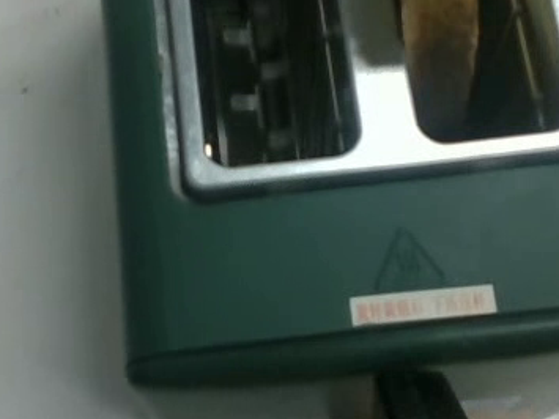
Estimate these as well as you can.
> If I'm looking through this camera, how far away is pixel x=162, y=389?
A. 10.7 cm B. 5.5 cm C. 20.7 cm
C. 20.7 cm
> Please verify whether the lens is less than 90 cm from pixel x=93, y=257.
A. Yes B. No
A. Yes
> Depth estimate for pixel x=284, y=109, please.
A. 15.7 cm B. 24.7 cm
B. 24.7 cm
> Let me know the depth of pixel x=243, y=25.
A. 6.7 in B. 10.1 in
B. 10.1 in
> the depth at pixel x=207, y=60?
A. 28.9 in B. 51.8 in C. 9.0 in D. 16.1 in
C. 9.0 in
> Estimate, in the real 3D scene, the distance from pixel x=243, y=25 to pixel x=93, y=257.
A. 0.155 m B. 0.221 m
A. 0.155 m
